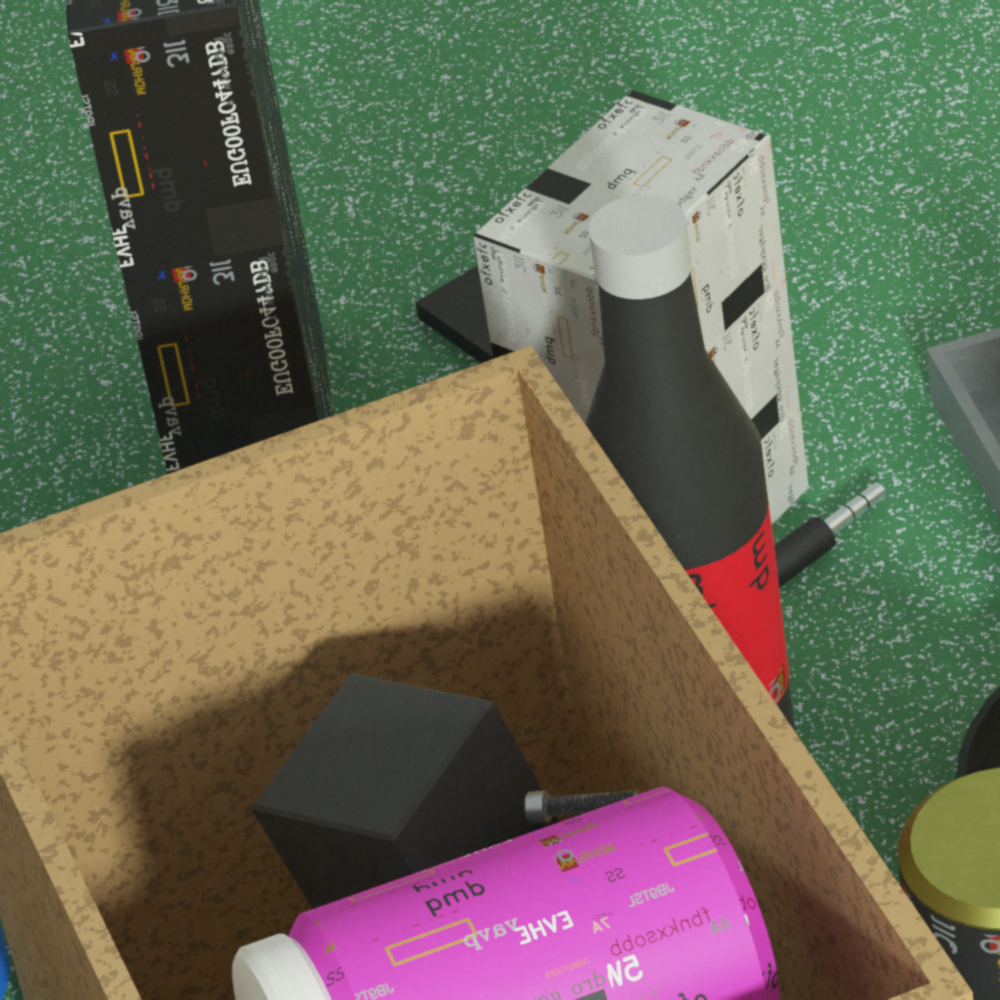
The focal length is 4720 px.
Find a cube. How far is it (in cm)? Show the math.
Location: (393, 788)
Edge pixels: (262, 827), (504, 722)
Apparent size = sqrt((504 - 262)^2 + (827 - 722)^2) = 264 px
True size ≈ 7.8 cm
Distance from the camera = focal length * true size / apparent size = 4720 * 7.8 / 264 = 139.5 cm
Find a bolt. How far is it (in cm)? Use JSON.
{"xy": [550, 807], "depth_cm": 137.2}
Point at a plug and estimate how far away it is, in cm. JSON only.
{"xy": [820, 534], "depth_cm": 165.7}
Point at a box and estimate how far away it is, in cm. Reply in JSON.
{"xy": [203, 219], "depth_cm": 152.9}
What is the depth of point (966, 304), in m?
1.761
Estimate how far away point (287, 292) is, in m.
1.552
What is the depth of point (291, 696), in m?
1.459
